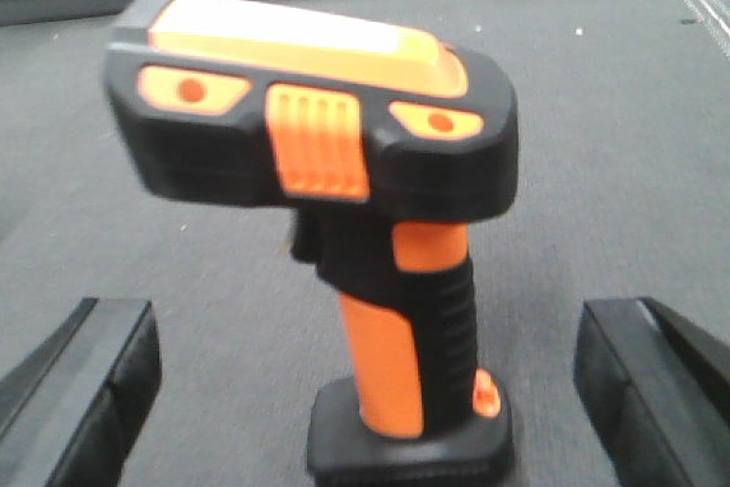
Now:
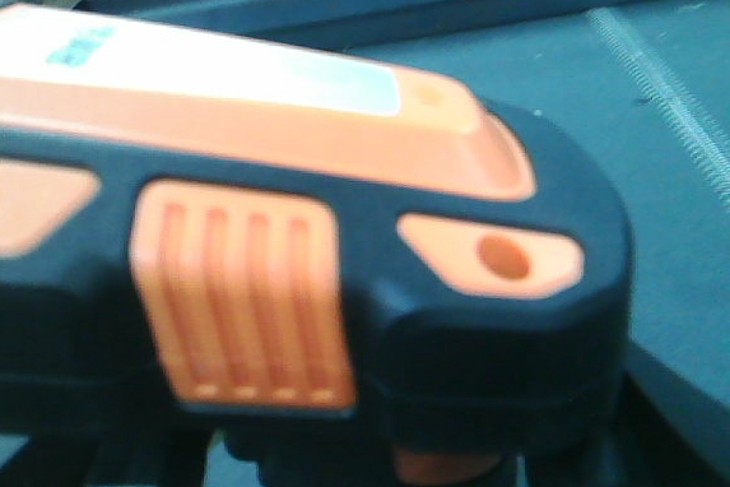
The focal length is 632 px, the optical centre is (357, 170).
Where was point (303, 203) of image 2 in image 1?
moved
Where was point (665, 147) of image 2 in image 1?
[704, 58]
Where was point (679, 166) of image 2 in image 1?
[715, 73]
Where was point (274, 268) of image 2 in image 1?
moved
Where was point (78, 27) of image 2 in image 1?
moved
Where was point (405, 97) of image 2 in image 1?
moved
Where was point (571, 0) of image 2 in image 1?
out of view
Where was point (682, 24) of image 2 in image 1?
out of view
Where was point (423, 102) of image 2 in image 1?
moved
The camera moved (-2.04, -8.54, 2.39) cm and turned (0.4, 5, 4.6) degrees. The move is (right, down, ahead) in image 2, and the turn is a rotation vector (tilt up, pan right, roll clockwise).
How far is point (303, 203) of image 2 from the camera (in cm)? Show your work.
In image 1: it moved, so can't triangulate
Estimated depth ≈ 6.7 cm
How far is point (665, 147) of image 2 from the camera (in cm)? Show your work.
In image 1: (704, 58)
Lens distortion: small
Without the rotation = (704, 58) rotated by (-0.4, -5, -4.6) degrees = (626, 43)
Shift in y = 43 - 147 = -104 px
Pixels from centre = 43 - 170 = -127 px
Depth = (focal length * move down - pixels from centre * move ahead) / shift = (632 * (-8.54) - (-127) * 2.39) / (-104) = (-5397.28 - (-303.53)) / (-104) = -5093.75 / (-104) = 49.0 cm
